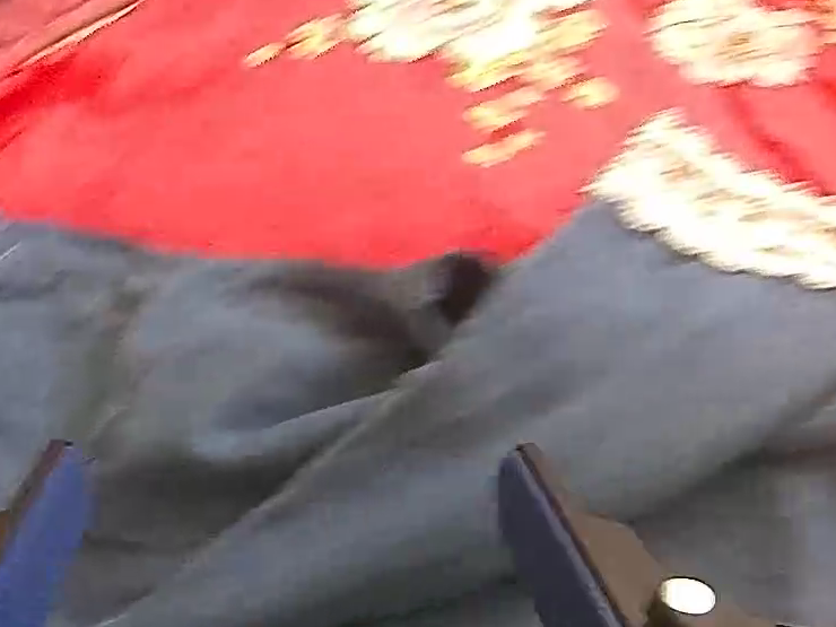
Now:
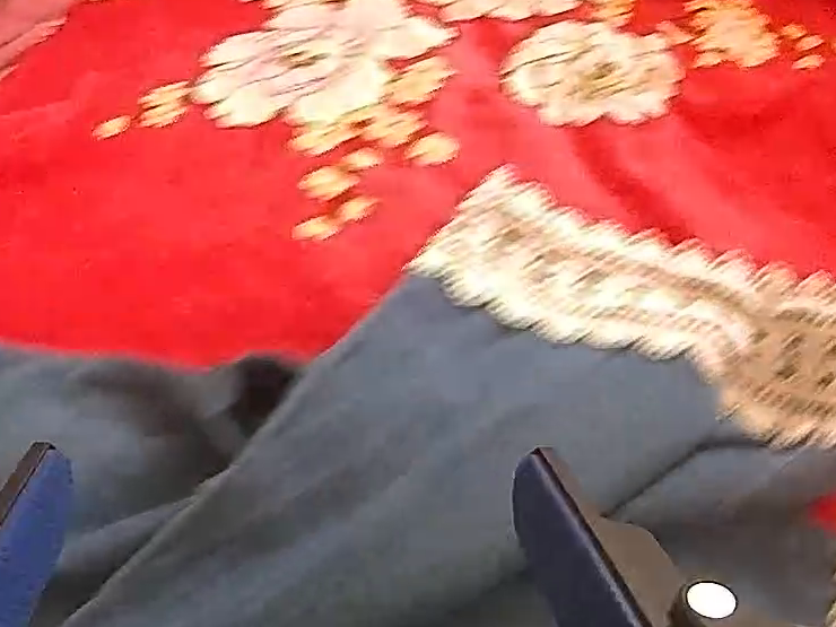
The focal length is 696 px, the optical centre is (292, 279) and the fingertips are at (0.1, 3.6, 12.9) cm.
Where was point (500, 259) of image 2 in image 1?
[668, 192]
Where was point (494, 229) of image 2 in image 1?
[661, 166]
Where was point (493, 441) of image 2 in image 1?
[680, 351]
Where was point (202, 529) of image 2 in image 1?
[402, 423]
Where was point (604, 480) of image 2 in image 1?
[772, 401]
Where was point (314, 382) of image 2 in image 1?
[509, 286]
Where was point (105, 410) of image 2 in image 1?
[281, 311]
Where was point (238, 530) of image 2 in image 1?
[441, 424]
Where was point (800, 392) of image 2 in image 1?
out of view
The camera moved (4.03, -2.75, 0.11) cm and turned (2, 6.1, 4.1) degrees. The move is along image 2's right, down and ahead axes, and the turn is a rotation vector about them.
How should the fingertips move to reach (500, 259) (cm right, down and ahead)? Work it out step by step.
Match in image 1: (668, 192)
Lens distortion: too large to triangulate
Depth by eye ≈ 26.3 cm
Right of the camera ≈ 8.1 cm
Down from the camera ≈ -0.8 cm
From the fingertips = (right, down, depth) − fingertips = (8.1, -0.8, 26.3) − (0.1, 3.6, 12.9) = (8.0, -4.4, 13.4) cm
Between the fingers? no
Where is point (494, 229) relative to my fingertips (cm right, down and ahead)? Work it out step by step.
Match in image 1: (661, 166)
Lens distortion: too large to triangulate
Depth by eye ≈ 27.2 cm
Right of the camera ≈ 8.1 cm
Down from the camera ≈ -2.0 cm
From the fingertips = (right, down, depth) − fingertips = (8.1, -2.0, 27.2) − (0.1, 3.6, 12.9) = (8.0, -5.6, 14.3) cm
Between the fingers? no
